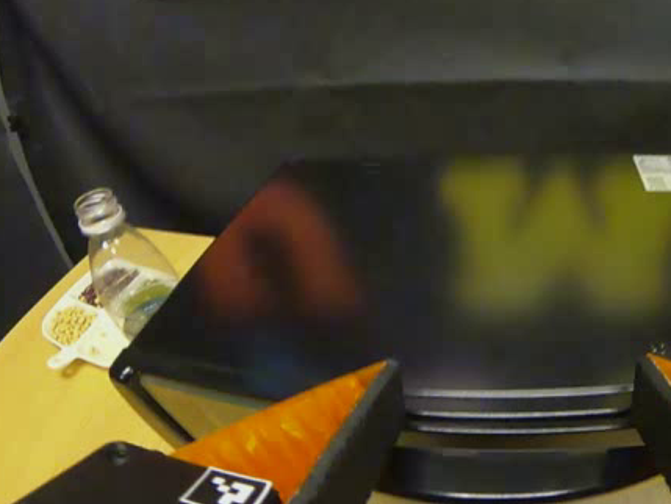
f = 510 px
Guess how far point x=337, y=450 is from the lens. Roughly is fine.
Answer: 11 centimetres.
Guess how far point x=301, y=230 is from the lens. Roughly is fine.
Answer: 25 centimetres.
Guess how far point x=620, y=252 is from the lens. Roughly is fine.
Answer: 18 centimetres.
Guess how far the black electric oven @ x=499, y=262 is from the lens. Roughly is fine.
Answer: 20 centimetres.
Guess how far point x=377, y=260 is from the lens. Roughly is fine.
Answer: 22 centimetres.
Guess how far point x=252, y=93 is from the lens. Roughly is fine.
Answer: 56 centimetres.
